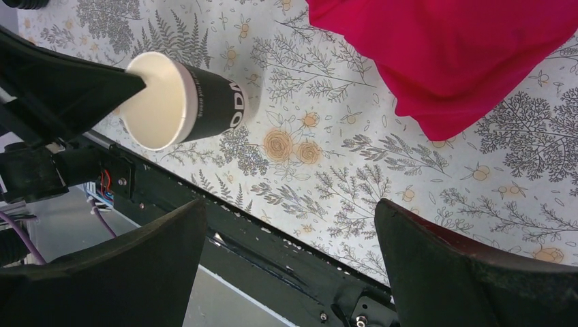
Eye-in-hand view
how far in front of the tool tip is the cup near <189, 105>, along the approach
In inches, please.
4.6 in
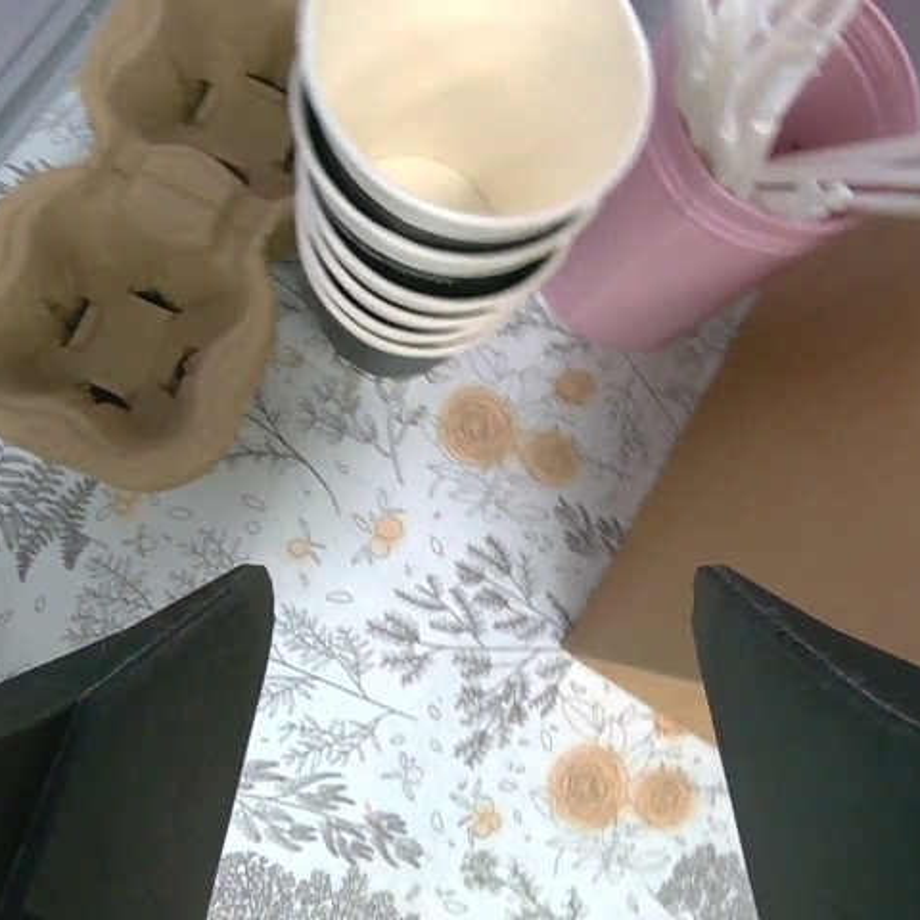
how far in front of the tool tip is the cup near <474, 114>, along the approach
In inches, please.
6.6 in
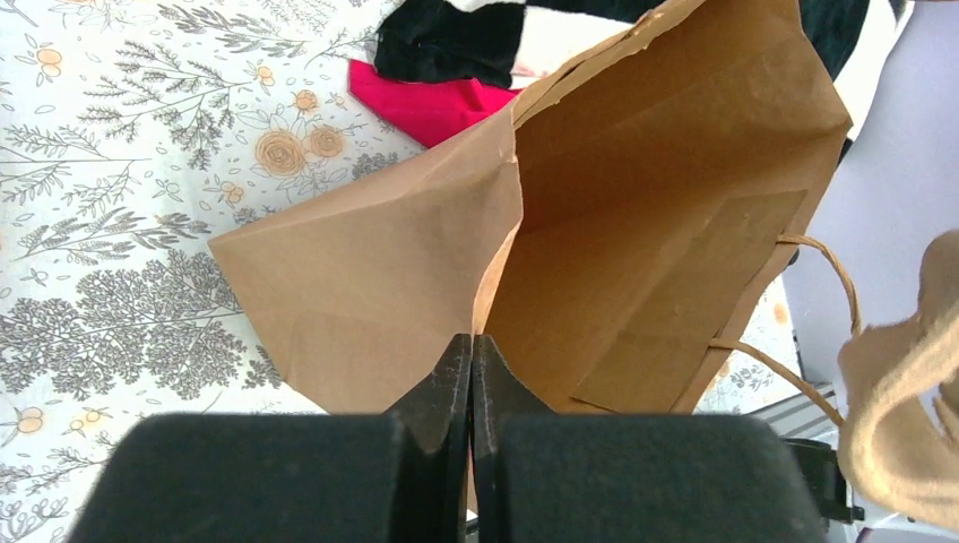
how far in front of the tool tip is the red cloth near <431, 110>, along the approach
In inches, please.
13.5 in
